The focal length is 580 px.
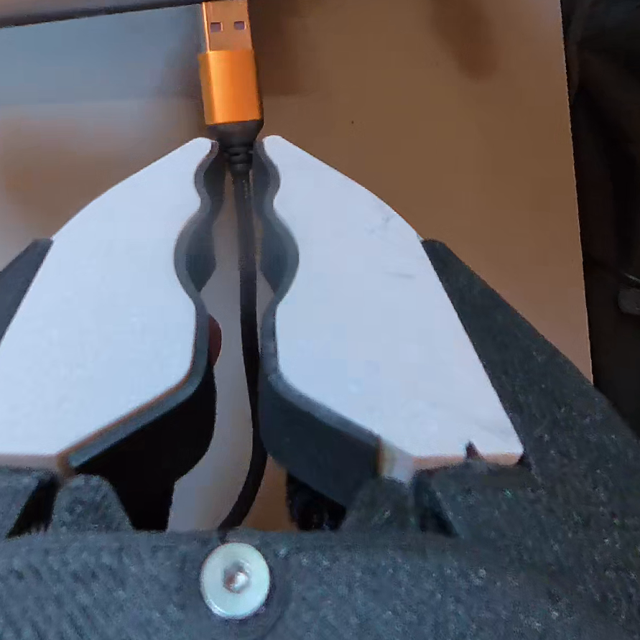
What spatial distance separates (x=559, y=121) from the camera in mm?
315

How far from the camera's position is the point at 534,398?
0.258ft

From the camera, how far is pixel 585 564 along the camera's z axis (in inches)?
2.59

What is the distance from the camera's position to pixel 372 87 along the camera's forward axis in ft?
0.751

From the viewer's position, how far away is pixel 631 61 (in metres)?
0.305

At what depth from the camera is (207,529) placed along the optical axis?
19.7cm

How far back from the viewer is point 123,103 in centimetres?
16.3

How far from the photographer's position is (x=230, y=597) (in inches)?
2.31
